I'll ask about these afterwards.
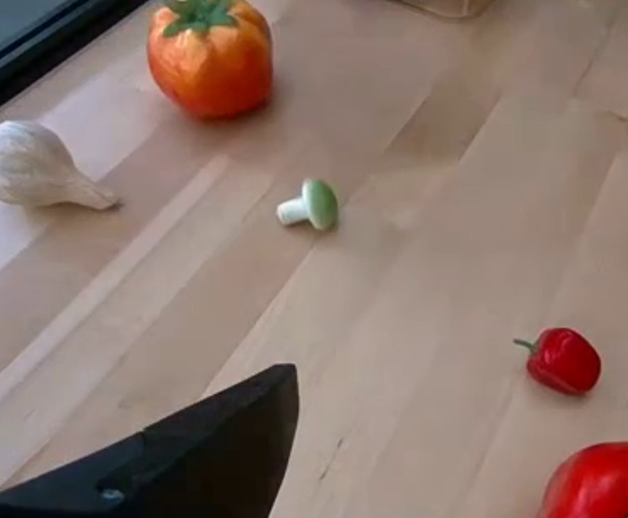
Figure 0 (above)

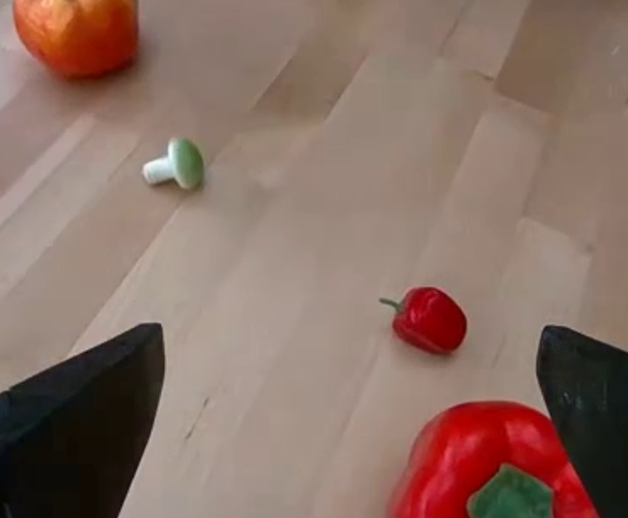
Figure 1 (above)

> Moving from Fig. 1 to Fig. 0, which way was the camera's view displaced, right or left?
left
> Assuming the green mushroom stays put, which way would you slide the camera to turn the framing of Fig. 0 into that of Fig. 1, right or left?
right
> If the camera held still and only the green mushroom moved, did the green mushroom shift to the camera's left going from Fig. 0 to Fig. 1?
yes
